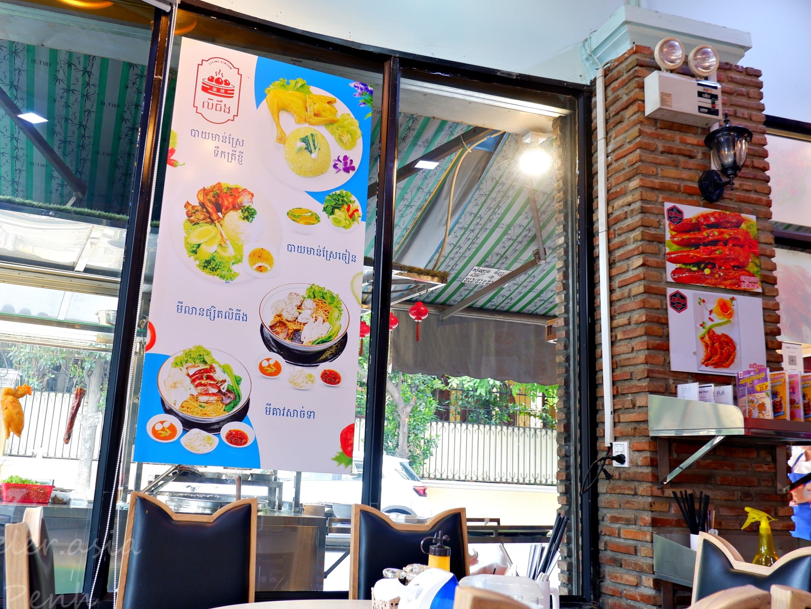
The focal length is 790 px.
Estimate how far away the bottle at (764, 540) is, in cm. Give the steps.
Edge pixels: (755, 508), (762, 565)
True span: about 17.9 cm
Span in pixels = sqrt((762 - 755)^2 + (565 - 508)^2) = 57 px
Depth = focal length * true span / span in pixels = 790 * 17.9 / 57 = 248.1 cm
